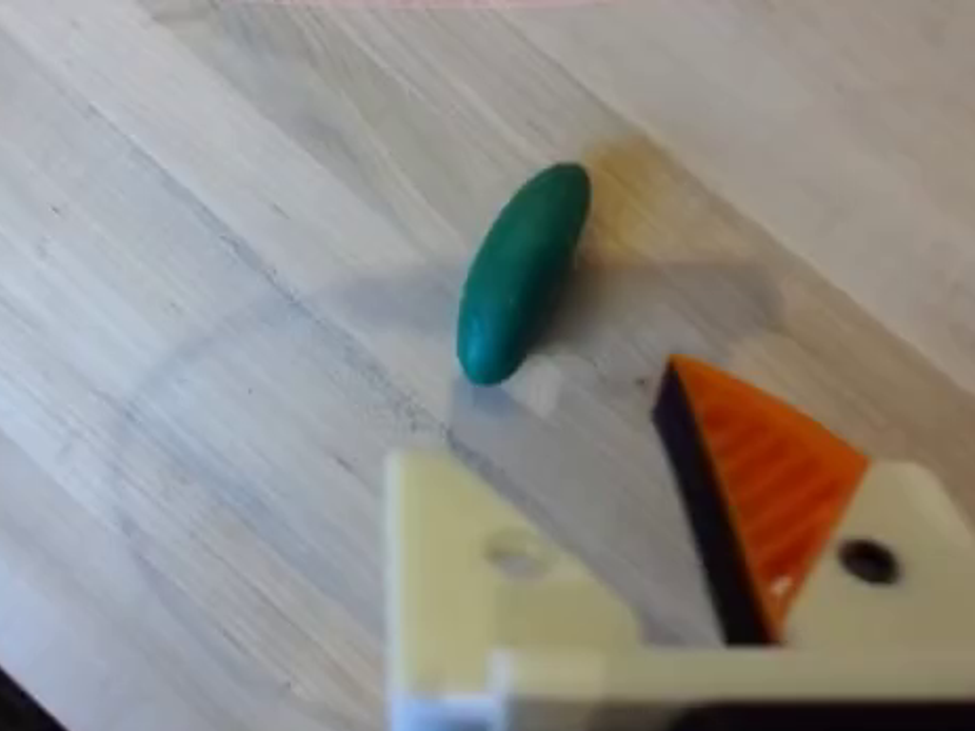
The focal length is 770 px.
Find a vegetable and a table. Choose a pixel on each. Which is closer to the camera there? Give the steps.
Vegetable: pixel (525, 270), depth ≈ 28.9 cm
Table: pixel (70, 317), depth ≈ 35.1 cm
Compare the depths: 28.9 < 35.1
Closer: vegetable
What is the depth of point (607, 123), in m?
0.32
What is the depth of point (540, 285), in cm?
29.0
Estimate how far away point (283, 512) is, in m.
0.33
